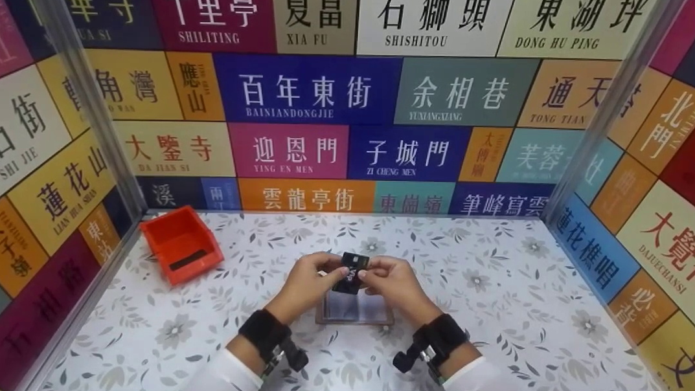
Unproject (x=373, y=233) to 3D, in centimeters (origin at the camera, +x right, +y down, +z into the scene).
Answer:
(6.9, 10.4, 92.1)

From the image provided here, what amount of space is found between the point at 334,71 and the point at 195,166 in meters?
0.461

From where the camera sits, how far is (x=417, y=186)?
39.00 inches

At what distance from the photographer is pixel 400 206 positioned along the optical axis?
1022 millimetres

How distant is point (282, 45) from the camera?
0.727 m

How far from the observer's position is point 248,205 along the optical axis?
1002 mm

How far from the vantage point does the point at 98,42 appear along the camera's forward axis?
2.366 ft

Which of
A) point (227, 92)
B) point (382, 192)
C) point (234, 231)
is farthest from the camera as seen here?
point (382, 192)

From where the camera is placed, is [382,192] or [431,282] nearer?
[431,282]

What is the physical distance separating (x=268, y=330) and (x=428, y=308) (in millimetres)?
271

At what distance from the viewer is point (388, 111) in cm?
84.2

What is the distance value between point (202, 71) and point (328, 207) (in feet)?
1.589

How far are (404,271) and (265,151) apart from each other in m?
0.494

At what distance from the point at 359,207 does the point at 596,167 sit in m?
0.615

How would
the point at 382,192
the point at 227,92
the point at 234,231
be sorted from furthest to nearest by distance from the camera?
the point at 382,192, the point at 234,231, the point at 227,92

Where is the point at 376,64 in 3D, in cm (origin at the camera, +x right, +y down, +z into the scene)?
(6.2, -29.1, 76.8)

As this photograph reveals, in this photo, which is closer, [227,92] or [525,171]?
[227,92]

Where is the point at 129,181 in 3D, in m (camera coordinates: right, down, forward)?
(-0.609, -0.040, 0.927)

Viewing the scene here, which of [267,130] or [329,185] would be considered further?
[329,185]

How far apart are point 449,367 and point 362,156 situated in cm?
54.8

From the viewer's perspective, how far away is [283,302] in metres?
0.567

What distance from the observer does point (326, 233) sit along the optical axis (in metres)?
0.912

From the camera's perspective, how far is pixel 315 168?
3.089 feet
